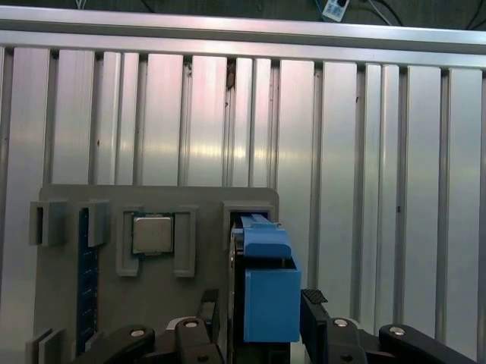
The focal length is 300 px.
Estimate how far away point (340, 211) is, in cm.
27.4
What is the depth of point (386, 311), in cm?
27.2
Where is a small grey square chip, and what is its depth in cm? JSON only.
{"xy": [153, 230], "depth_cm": 25.0}
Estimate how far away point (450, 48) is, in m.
0.281
